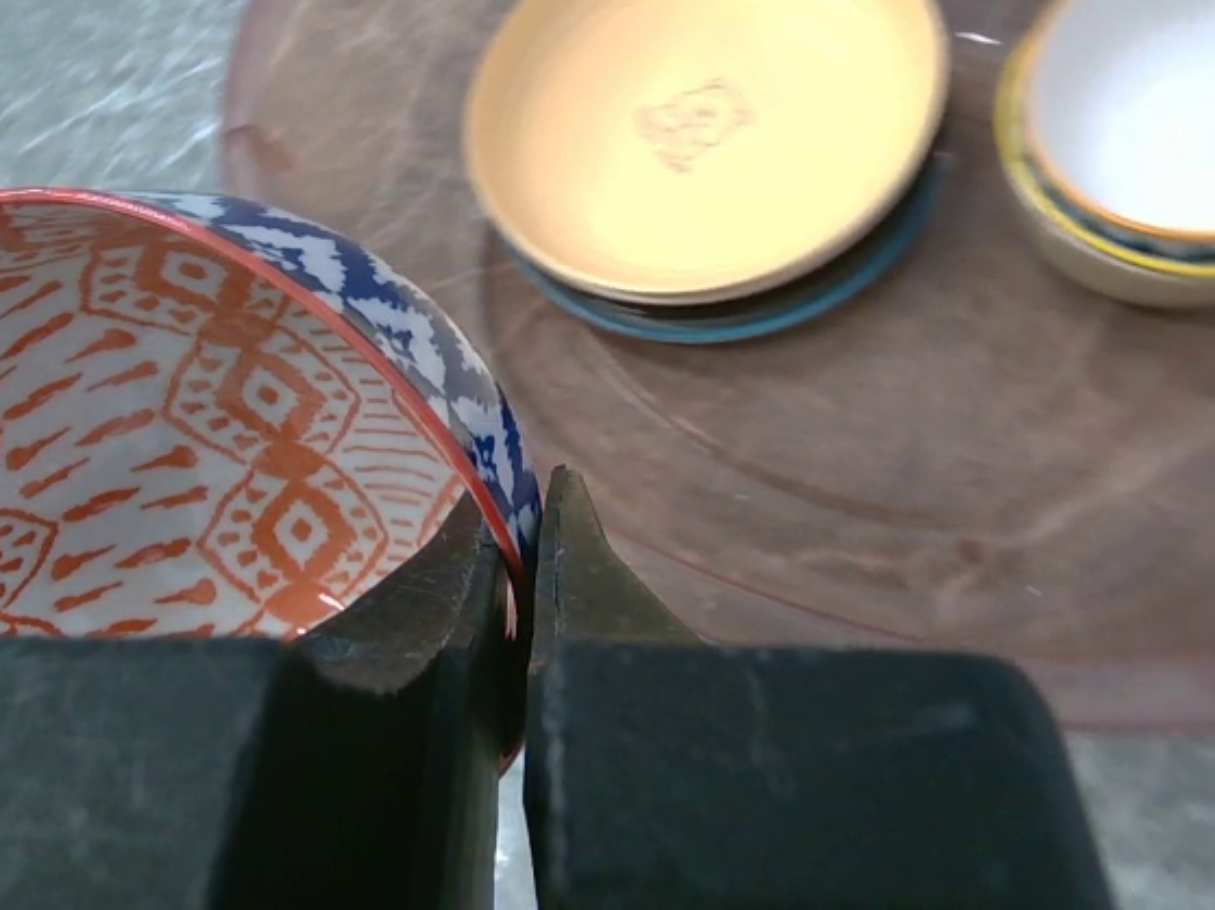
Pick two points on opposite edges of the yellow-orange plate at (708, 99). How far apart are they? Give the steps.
Real size ~ 19.8 cm
Edge pixels: (475, 181), (942, 25)
Size in pixels = sqrt((942 - 475)**2 + (181 - 25)**2) = 492 px
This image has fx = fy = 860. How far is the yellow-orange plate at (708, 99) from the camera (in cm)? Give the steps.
Distance = focal length * real size / size in pixels = 860 * 19.8 / 492 = 34.6 cm
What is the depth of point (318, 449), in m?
0.178
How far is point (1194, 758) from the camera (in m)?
0.279
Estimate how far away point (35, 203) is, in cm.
12.5
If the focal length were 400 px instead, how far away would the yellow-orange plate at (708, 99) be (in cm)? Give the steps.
Distance = focal length * real size / size in pixels = 400 * 19.8 / 492 = 16.1 cm
